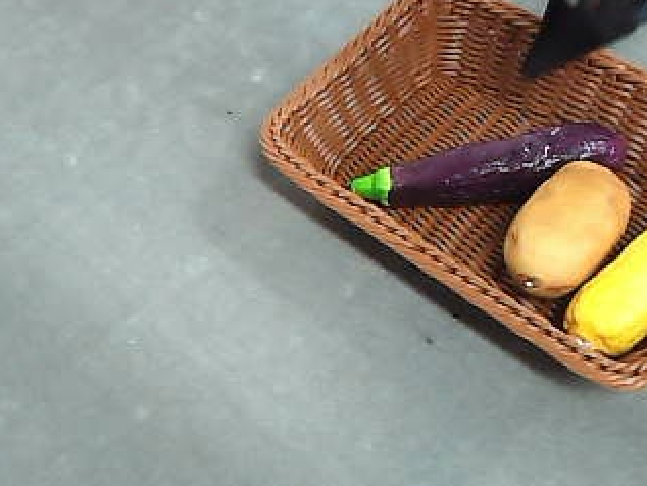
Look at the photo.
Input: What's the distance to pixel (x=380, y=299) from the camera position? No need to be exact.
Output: about 60 cm
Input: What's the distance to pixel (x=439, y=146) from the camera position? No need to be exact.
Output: about 67 cm
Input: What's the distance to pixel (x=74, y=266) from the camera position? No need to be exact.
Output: about 64 cm
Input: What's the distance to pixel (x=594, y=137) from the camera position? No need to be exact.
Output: about 61 cm
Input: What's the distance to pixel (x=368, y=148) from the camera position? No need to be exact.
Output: about 67 cm
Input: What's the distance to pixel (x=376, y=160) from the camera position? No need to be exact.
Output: about 67 cm
